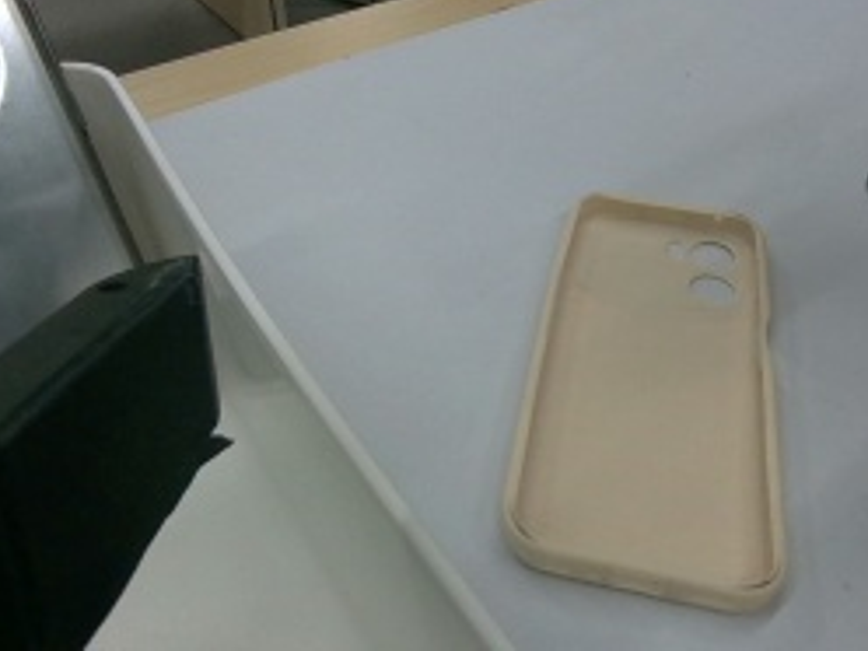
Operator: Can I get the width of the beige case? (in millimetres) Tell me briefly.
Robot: In reality, the beige case is 84 mm wide.
